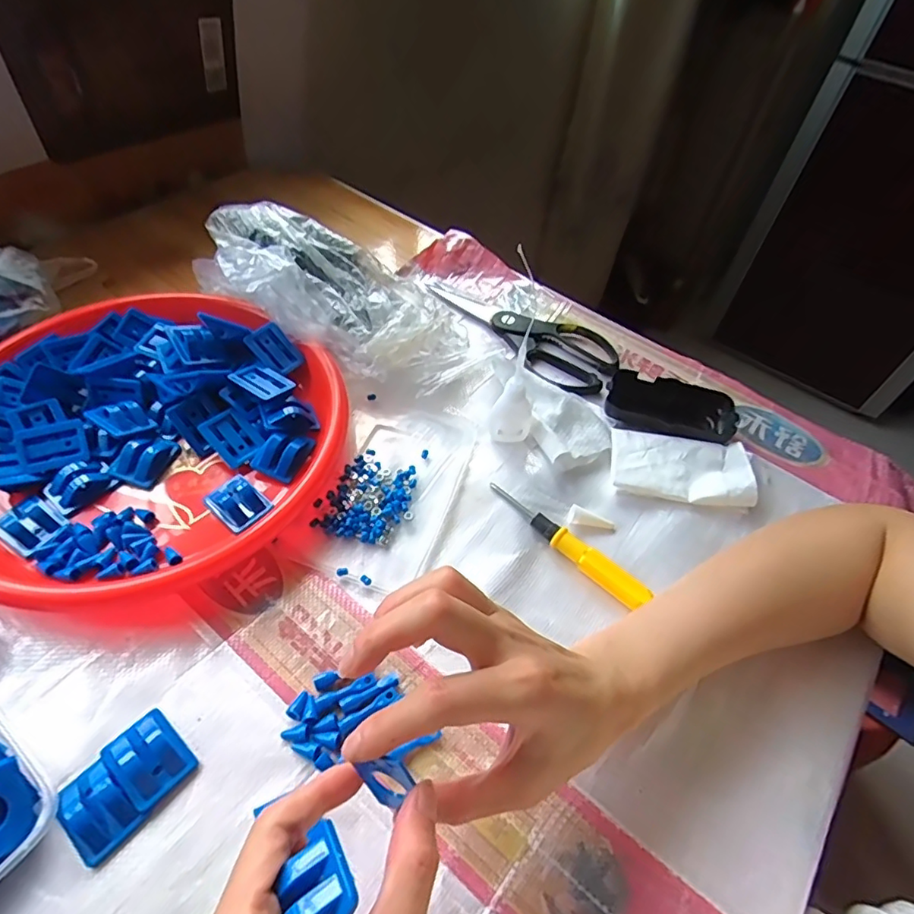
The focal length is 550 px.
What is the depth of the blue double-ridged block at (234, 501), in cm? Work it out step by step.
Opposite edges: (219, 486), (256, 522)
Real span across the line of sight ≈ 3.8 cm
Span in the image = √((256 − 219)² + (522 − 486)²) = 52 px
Distance = focal length × real span ÷ span in the image = 550 × 3.8 ÷ 52 = 40.2 cm
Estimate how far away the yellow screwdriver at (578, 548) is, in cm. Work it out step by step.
Opposite edges: (490, 484), (645, 603)
Real span across the line of sight ≈ 14.5 cm
Span in the image = √((645 − 490)² + (603 − 484)²) = 195 px
Distance = focal length × real span ÷ span in the image = 550 × 14.5 ÷ 195 = 40.9 cm
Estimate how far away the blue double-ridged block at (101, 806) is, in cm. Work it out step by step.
Opposite edges: (69, 784), (120, 845)
Real span across the line of sight ≈ 4.2 cm
Span in the image = √((120 − 69)² + (845 − 784)²) = 80 px
Distance = focal length × real span ÷ span in the image = 550 × 4.2 ÷ 80 = 28.9 cm
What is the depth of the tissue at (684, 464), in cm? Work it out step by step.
Opposite edges: (611, 462), (755, 477)
Real span across the line of sight ≈ 12.1 cm
Span in the image = √((755 − 611)² + (477 − 462)²) = 145 px
Distance = focal length × real span ÷ span in the image = 550 × 12.1 ÷ 145 = 45.9 cm
